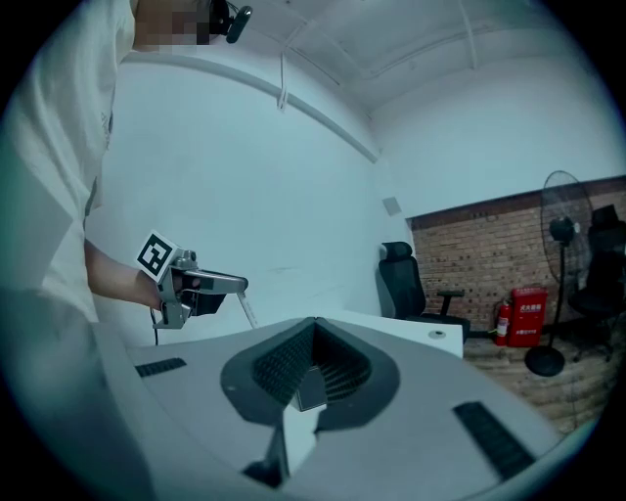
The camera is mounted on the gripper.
Could you estimate how far the pen near (246, 309) is from the camera?
25.0 cm
I want to know how far point (312, 220) is from the camera.
75.3 cm
Ranking point (234, 194) and point (427, 133) by distance from the camera, which comes out farther?
Point (427, 133)
point (197, 149) or point (405, 198) nearer to camera
Point (197, 149)
the depth at point (364, 287)?
99.8 cm
Compute the norm of the vector from point (364, 287) to the pen near (246, 309).
90.0 cm
